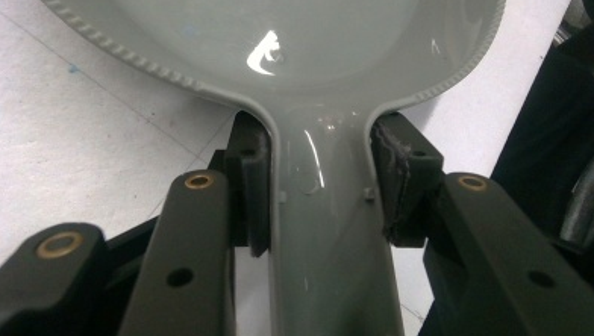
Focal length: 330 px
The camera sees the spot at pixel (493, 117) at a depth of 16 centimetres.
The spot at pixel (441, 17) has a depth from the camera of 12 centimetres.
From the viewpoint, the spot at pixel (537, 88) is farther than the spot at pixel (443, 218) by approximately 20 centimetres.
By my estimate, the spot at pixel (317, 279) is 8 centimetres from the camera.
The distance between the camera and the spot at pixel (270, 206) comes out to 8 centimetres.
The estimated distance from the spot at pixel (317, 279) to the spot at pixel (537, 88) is 29 centimetres.
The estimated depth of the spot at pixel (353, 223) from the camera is 8 centimetres.
